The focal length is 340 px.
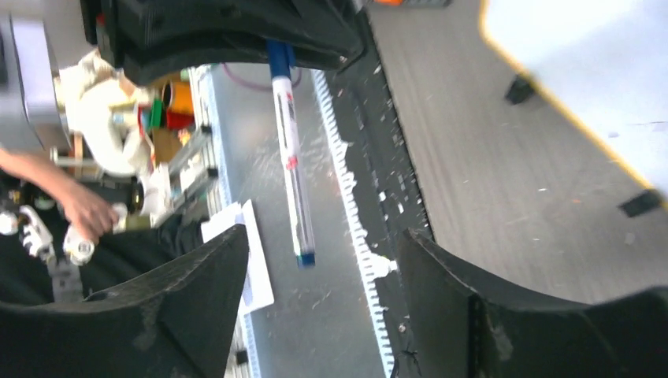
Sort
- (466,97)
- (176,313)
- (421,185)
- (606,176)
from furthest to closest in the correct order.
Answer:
(421,185) → (466,97) → (606,176) → (176,313)

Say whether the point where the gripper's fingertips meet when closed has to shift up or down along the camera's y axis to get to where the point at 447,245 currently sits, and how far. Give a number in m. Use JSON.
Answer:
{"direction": "down", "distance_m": 0.044}

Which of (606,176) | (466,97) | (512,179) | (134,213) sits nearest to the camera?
(606,176)

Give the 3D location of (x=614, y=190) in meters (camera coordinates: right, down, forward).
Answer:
(0.247, -0.003, 0.293)

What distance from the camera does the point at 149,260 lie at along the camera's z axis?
0.98 m

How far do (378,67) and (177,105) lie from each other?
2.74 m

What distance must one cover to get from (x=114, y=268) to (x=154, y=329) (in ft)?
3.25

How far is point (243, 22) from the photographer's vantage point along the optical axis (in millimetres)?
164

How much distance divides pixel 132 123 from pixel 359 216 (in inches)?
118.77

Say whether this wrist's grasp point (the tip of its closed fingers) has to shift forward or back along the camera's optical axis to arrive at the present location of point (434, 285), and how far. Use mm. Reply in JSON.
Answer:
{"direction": "back", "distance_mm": 44}

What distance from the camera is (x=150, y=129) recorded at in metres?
2.78

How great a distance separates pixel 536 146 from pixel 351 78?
0.916 ft

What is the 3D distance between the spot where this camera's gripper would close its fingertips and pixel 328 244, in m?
0.41

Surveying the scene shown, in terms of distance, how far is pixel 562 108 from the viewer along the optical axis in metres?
0.30

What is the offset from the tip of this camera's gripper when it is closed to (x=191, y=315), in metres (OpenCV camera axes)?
(-0.035, 0.015, -0.058)

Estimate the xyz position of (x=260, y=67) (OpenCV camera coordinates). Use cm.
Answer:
(-14.3, -25.9, 69.9)

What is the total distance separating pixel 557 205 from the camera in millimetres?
324

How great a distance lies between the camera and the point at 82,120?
112.37 inches

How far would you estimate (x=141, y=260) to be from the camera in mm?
968

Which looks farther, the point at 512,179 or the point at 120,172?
the point at 120,172

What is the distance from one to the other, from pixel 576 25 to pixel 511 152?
131 mm

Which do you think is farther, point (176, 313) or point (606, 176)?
point (606, 176)

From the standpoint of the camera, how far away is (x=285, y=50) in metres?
0.18

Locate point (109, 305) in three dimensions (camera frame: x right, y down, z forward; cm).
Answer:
(-4.3, 2.2, 6.6)

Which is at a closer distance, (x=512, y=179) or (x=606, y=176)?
(x=606, y=176)

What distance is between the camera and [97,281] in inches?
33.03

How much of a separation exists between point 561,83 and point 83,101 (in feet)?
11.52
